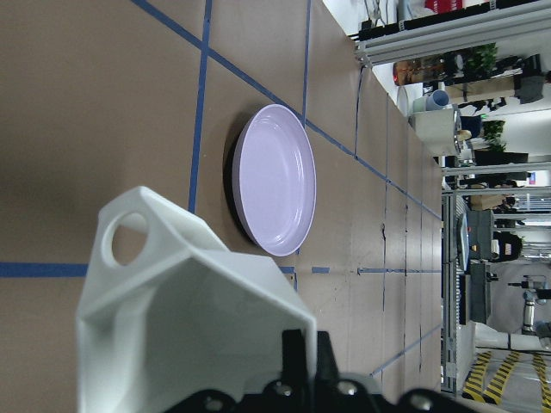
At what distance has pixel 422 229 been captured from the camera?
1.451m

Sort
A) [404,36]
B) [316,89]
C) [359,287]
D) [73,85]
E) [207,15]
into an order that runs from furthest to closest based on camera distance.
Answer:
[359,287] → [404,36] → [316,89] → [207,15] → [73,85]

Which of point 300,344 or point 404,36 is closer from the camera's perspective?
point 300,344

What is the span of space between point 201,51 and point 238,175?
13.8cm

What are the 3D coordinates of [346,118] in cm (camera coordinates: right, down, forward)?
(13.5, -17.7, 80.2)

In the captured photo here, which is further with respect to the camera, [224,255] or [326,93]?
[326,93]

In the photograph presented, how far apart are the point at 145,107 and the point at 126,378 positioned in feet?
0.866

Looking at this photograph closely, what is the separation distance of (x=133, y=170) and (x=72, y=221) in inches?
2.80

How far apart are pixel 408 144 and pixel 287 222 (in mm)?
852

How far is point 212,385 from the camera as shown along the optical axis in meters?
0.181

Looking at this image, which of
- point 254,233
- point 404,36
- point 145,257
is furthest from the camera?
point 404,36

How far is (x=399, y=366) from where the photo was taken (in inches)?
44.70

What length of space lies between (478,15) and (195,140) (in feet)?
1.978

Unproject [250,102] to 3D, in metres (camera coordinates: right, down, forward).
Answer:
(-0.036, -0.132, 0.508)

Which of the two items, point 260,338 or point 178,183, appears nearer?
point 260,338

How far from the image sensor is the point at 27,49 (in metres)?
0.274

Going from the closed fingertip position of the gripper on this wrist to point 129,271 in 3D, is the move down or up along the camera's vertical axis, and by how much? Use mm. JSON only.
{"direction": "up", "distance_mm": 35}

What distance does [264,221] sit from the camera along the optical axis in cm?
52.1

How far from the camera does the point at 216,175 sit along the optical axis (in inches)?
17.64

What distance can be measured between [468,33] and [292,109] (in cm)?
39.6

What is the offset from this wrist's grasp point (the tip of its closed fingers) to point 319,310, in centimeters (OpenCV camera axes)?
(5.7, 12.0, 52.0)

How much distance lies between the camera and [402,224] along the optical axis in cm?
120.2

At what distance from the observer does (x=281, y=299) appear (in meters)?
0.147

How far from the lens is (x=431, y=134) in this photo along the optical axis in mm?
1507

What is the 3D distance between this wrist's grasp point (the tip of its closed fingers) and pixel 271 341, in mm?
22

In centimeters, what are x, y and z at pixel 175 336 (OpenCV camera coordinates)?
(-4.8, 6.0, 18.3)

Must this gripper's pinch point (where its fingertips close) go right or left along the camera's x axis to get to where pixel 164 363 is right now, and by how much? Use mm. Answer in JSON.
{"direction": "left", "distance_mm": 63}
